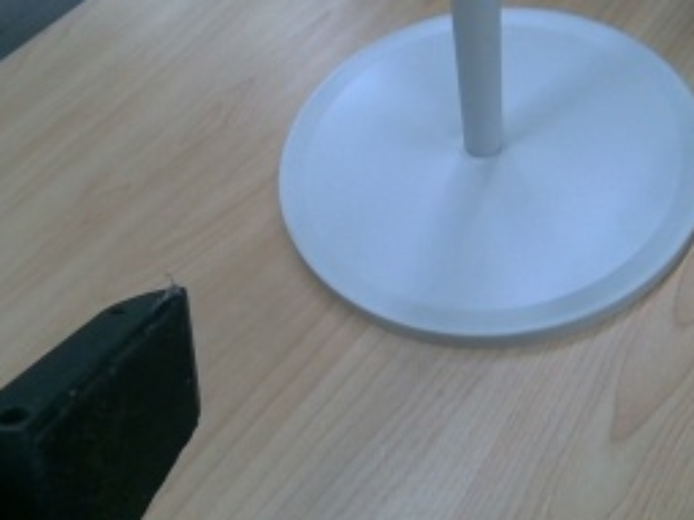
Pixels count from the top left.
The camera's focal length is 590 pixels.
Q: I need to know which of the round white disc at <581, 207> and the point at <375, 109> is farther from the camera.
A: The more distant is the point at <375, 109>.
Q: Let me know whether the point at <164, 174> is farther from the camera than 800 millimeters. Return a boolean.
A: False
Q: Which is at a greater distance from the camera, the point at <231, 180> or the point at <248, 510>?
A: That's the point at <231, 180>.
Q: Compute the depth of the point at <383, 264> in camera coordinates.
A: About 266 millimeters.
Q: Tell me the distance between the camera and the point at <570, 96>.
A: 292 millimeters from the camera.
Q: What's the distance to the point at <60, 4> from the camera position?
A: 1636 millimeters, roughly.
